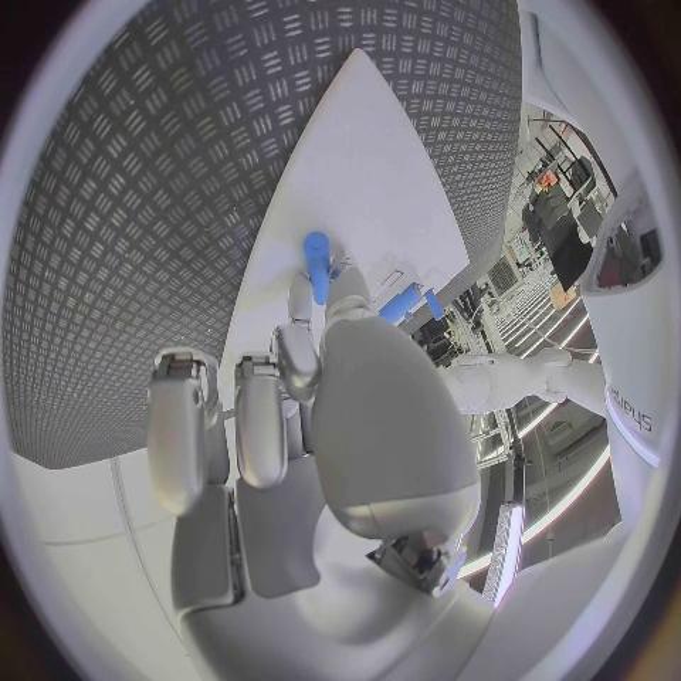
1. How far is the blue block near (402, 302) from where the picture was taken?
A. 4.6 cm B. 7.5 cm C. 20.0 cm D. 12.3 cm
C
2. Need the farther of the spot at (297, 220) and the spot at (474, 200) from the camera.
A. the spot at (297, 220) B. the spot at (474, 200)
B
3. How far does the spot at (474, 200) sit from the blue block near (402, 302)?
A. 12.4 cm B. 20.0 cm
A
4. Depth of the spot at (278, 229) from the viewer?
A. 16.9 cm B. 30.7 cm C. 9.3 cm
C
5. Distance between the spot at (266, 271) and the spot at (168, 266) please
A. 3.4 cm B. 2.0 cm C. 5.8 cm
C
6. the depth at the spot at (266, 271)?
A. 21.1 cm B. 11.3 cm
B
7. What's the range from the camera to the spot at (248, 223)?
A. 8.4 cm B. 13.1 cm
A
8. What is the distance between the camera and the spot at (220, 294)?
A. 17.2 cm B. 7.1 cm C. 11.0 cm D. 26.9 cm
C
